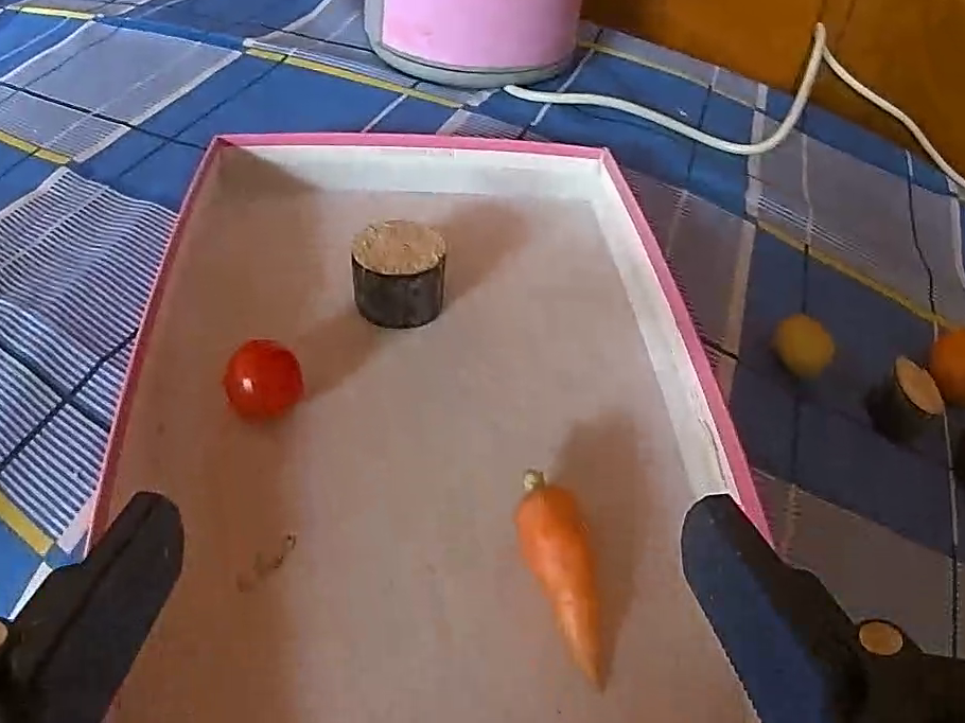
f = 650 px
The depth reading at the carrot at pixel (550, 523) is 172 millimetres.
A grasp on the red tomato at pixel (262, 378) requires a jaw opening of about 25 millimetres.
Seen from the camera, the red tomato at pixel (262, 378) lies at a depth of 198 millimetres.
